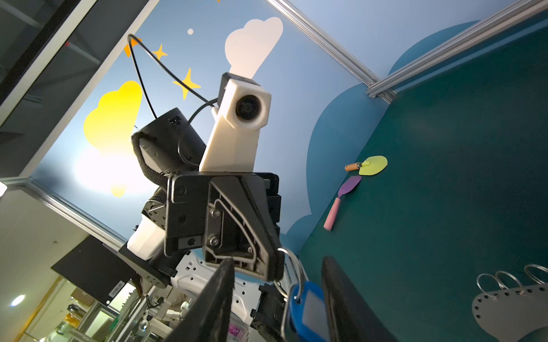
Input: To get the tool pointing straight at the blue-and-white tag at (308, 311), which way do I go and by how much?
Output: right by 0.018 m and down by 0.026 m
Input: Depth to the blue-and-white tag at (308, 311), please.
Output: about 0.101 m
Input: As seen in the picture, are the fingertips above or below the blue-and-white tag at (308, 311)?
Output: above
